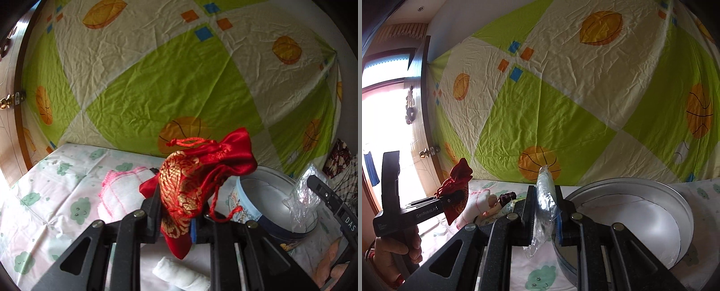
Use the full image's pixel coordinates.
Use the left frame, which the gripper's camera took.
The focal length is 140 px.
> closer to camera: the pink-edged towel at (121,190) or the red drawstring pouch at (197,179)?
The red drawstring pouch.
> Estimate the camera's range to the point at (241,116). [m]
0.337 meters.
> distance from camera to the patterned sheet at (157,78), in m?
0.293 meters.
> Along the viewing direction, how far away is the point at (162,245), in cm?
18.7 centimeters.
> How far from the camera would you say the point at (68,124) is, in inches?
14.3 inches.
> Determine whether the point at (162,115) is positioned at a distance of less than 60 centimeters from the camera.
Yes.
